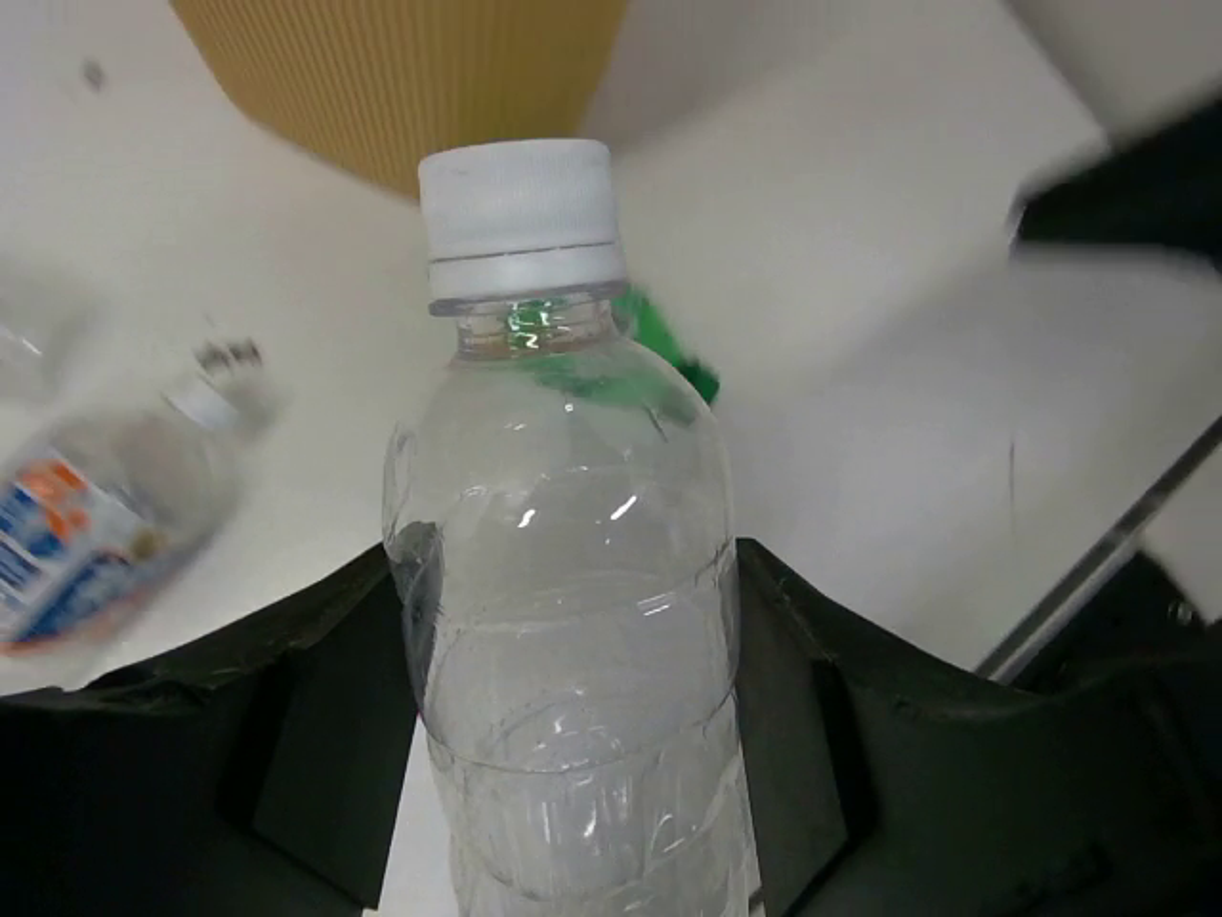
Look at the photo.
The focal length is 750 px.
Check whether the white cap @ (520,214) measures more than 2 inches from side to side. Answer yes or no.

No.

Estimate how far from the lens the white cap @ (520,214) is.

4.2 inches.

